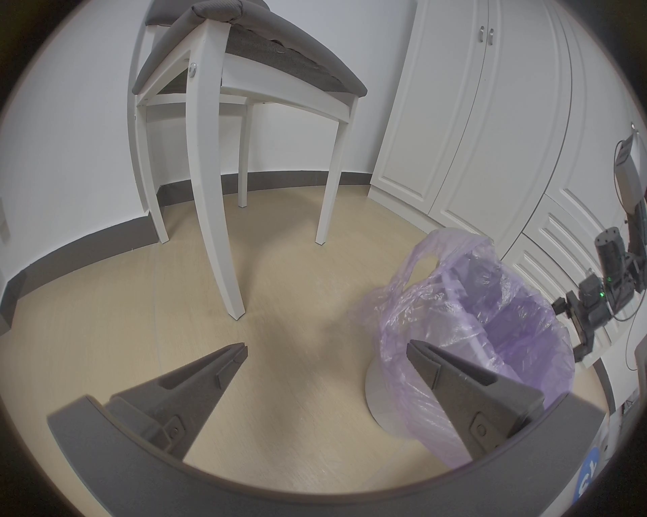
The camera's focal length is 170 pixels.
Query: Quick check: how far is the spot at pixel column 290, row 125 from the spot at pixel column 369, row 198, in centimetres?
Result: 60 cm
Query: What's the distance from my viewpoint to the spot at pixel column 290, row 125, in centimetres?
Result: 69 cm
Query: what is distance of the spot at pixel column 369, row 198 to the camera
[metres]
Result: 1.02 m
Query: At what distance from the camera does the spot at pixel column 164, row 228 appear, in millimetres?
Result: 397 mm
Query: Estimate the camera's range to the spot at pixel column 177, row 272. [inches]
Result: 14 in
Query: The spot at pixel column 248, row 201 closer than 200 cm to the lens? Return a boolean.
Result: true
